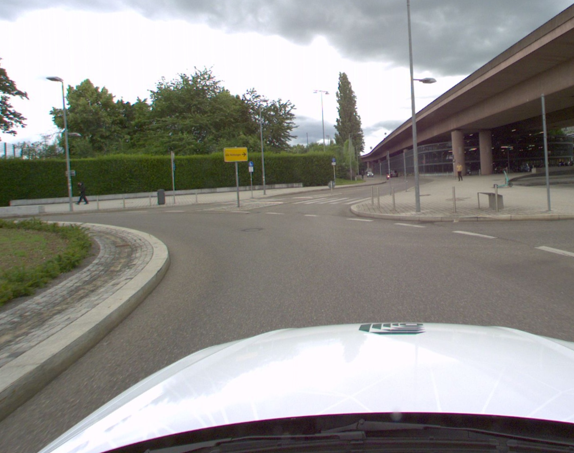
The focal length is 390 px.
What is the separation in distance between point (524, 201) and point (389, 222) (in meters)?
5.66

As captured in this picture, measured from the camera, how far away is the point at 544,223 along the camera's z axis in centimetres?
949

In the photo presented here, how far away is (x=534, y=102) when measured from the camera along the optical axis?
34362 millimetres

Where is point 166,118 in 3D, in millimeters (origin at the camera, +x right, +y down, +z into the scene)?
(-12854, -12132, 47377)

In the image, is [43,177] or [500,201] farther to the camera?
[43,177]

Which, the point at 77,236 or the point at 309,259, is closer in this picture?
the point at 309,259

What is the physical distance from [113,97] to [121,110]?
1840 mm

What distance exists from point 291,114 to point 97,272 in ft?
148

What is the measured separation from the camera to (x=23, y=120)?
42771mm

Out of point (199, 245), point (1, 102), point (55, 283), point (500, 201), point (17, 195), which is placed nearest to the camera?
point (55, 283)

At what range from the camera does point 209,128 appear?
4770cm

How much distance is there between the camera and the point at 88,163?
40467mm

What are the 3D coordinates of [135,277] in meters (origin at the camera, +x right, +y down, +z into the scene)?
(-2.13, 0.70, 6.76)

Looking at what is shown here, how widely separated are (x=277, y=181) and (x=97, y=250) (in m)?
35.5

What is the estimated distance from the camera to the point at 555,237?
749 centimetres

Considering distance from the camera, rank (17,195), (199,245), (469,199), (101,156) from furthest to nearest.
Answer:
(101,156)
(17,195)
(469,199)
(199,245)

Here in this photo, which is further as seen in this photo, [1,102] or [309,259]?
[1,102]

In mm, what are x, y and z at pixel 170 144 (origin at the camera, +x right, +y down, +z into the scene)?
(-11816, -8746, 45286)

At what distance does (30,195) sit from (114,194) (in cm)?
592

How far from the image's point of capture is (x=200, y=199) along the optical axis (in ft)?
115

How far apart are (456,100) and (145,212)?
129ft

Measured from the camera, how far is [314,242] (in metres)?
10.1

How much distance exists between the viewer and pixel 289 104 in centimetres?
4849
